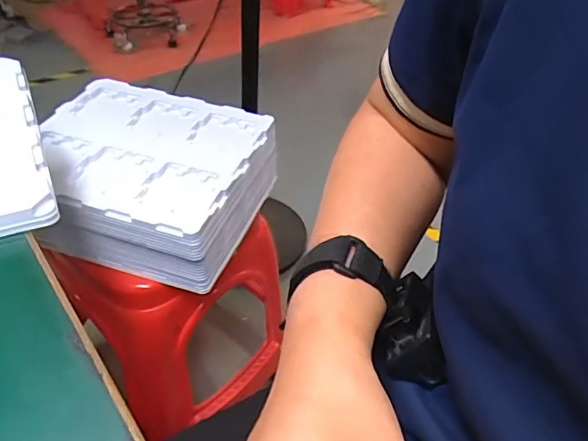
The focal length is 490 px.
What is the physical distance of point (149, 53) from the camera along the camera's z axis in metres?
2.22

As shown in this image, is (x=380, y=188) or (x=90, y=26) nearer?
(x=380, y=188)

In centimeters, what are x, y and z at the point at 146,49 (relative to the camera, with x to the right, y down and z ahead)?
(-67.2, -77.7, 221.0)

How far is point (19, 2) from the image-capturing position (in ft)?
7.60

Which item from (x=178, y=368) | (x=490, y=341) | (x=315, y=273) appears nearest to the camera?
(x=490, y=341)

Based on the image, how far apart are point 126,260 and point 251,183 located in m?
0.21

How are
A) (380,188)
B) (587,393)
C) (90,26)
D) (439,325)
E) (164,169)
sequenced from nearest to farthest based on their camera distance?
(587,393)
(439,325)
(380,188)
(164,169)
(90,26)

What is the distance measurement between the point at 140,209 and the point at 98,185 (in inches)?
3.13

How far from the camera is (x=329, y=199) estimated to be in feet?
1.03

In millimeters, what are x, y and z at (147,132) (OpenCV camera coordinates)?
(-221, -133, 732)

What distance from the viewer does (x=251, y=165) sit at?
701 millimetres

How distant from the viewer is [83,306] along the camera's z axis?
0.75 meters

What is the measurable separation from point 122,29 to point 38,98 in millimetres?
485

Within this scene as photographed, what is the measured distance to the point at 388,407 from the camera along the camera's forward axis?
0.22m

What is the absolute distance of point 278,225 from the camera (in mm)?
1345

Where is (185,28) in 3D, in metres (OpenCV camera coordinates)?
(-0.536, -0.946, 2.396)

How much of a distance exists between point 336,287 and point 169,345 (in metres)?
0.55

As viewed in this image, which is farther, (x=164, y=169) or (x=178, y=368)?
(x=178, y=368)

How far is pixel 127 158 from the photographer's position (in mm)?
678

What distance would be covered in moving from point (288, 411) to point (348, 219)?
0.12 m

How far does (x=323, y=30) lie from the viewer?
2573mm

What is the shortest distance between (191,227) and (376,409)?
0.41m

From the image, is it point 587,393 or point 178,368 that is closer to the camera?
point 587,393
